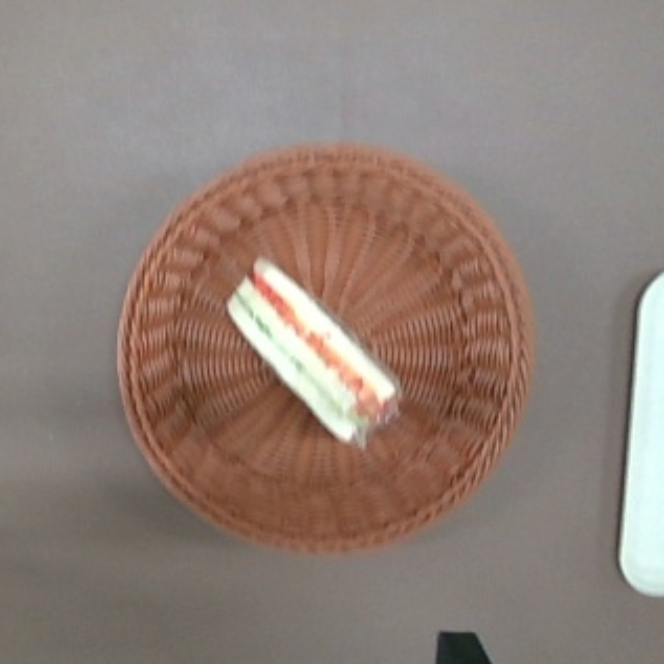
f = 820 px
bigger irl out of the basket at pixel (195, 470) and the sandwich: the basket
The basket at pixel (195, 470) is the target; the vertical direction the sandwich needs to travel in the image is down.
Left/right direction to push the basket at pixel (195, 470) to the sandwich: right.
